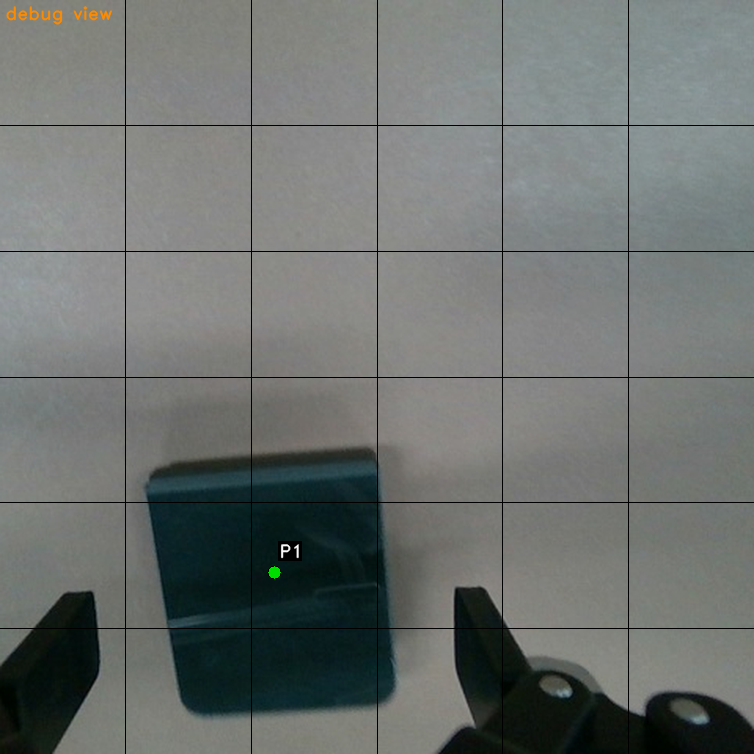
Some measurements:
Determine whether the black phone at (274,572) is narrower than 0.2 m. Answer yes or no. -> Yes.
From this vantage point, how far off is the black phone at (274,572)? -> Approximately 0.181 m.
